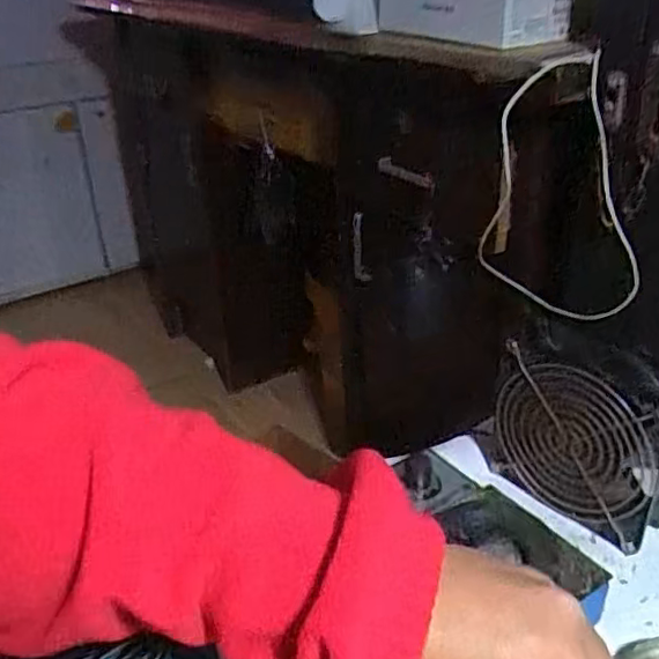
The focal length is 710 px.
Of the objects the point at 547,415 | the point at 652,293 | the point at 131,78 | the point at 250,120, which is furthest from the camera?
the point at 131,78

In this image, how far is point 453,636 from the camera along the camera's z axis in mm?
266

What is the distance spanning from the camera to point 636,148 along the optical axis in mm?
566

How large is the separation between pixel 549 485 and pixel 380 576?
26.4 centimetres

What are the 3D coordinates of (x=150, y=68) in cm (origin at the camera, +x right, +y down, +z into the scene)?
(-31.6, -46.1, 126.6)

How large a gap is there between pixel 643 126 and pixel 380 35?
0.284m

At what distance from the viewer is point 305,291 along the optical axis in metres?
1.267

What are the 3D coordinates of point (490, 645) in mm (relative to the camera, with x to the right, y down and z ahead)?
(60, 117, 263)

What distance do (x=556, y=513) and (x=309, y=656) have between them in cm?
28.7

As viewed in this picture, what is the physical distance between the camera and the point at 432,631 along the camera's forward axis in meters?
0.268

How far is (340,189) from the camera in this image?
1086 millimetres

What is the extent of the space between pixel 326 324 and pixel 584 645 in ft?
3.314

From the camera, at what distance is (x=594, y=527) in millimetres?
473

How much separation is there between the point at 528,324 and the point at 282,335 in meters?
0.714

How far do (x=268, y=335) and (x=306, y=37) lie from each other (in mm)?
645

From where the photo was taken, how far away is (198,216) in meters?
1.363

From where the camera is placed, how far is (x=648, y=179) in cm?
57.1

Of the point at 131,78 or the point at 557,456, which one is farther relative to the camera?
the point at 131,78

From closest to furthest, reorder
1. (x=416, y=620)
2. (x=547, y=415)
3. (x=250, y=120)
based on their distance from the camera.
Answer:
(x=416, y=620) → (x=547, y=415) → (x=250, y=120)

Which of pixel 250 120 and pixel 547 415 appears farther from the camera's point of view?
pixel 250 120

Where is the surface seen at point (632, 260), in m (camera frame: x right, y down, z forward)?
(0.255, -0.058, 0.596)

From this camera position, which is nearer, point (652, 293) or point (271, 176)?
point (652, 293)

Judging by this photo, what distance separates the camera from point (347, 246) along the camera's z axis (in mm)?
1181
